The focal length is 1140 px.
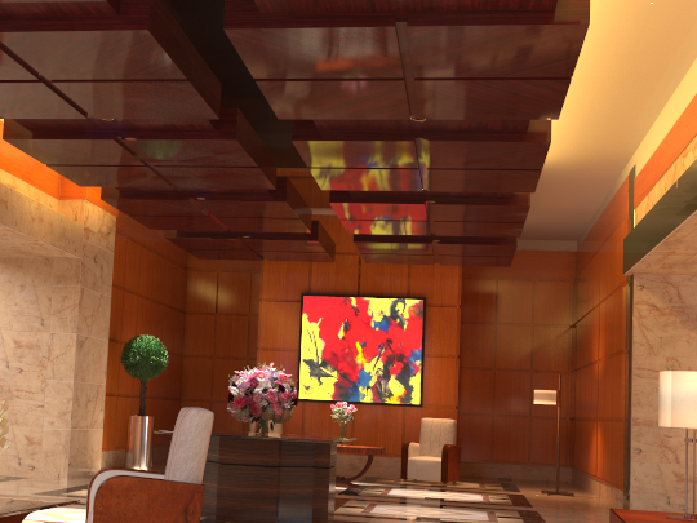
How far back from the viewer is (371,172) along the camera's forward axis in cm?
1106

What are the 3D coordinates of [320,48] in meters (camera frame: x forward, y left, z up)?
(7.35, 0.18, 1.36)

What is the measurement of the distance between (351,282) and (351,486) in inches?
167

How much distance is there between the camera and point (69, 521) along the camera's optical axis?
354 inches

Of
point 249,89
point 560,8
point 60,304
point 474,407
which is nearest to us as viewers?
point 560,8

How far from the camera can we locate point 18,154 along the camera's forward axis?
42.3 feet

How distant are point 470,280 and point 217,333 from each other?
466cm

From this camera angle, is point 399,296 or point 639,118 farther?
point 399,296

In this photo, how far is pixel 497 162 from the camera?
10449 mm

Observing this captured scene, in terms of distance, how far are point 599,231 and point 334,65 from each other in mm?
10010

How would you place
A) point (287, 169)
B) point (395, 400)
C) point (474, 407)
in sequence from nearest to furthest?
point (287, 169), point (395, 400), point (474, 407)

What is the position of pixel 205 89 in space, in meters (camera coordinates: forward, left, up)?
(8.70, 1.09, 1.31)

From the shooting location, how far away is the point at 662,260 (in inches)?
486

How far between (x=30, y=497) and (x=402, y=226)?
30.0 ft

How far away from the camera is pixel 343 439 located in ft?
32.9

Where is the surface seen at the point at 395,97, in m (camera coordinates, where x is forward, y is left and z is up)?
(8.44, -0.34, 1.19)

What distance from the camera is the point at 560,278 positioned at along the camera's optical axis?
2043 cm

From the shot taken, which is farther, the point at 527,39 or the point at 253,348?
the point at 253,348

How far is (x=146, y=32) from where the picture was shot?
712 cm

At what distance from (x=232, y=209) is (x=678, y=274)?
5.14 meters

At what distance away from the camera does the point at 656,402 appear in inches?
522

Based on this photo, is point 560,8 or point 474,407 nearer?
point 560,8

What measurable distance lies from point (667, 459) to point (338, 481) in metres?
4.29
